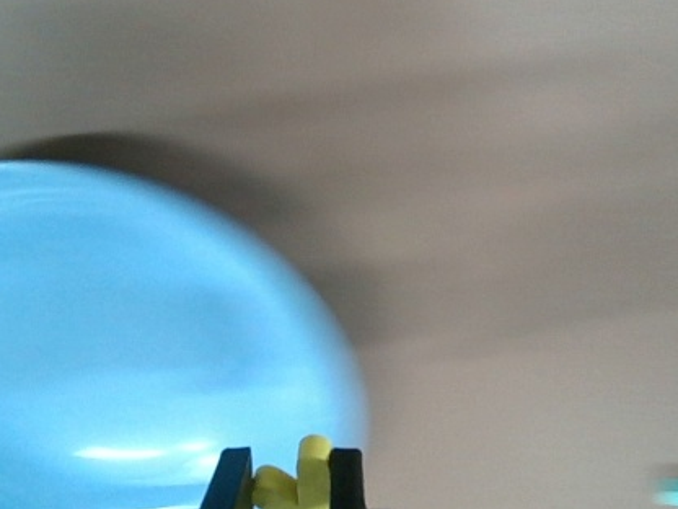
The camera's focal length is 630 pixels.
distance from camera to pixel <600, 405>: 24.8 cm
pixel <222, 116> z-depth: 19.5 cm
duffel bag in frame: false
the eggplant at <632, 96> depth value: no eggplant in view
the blue plate at <49, 351> depth estimate: 23.6 cm
